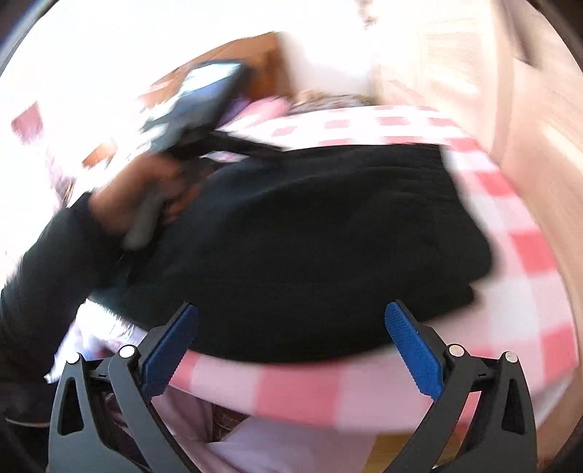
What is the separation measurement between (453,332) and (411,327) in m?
0.08

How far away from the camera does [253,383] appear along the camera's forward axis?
14.0 centimetres

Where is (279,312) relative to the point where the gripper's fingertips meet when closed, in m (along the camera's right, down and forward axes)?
(-0.012, 0.018, 0.041)

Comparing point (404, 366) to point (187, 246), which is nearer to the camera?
point (404, 366)

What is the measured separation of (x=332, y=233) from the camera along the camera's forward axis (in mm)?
203

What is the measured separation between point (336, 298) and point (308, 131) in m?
0.38

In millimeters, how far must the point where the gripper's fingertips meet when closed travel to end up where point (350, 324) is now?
49

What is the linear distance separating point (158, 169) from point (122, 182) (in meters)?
0.04

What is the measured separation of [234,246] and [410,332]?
7.28 inches

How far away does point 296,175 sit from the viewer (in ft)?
0.88

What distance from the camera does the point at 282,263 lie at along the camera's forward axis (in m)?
0.20

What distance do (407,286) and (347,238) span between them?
0.07m

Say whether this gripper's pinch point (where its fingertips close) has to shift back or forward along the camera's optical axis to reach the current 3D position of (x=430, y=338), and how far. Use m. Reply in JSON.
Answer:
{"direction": "back", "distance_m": 0.057}

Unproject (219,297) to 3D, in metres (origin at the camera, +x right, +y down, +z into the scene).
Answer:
(-0.066, 0.050, 0.192)

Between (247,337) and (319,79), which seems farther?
(319,79)

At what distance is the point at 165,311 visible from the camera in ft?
0.63

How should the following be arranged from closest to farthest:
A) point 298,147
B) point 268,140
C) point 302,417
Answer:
point 302,417
point 298,147
point 268,140

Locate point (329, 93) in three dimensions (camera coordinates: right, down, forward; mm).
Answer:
(295, -1187, 1492)

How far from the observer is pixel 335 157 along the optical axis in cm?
27.4

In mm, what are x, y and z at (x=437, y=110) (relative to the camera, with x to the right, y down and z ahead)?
(335, -307, 376)

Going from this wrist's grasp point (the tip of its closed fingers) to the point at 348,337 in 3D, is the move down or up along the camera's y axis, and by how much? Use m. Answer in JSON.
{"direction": "down", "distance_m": 0.030}

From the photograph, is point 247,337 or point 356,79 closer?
point 247,337

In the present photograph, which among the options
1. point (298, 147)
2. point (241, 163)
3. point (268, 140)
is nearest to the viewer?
point (241, 163)

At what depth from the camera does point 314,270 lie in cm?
18.4

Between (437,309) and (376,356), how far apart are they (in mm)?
56

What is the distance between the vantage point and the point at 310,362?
142 millimetres

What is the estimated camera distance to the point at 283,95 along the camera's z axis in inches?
58.04
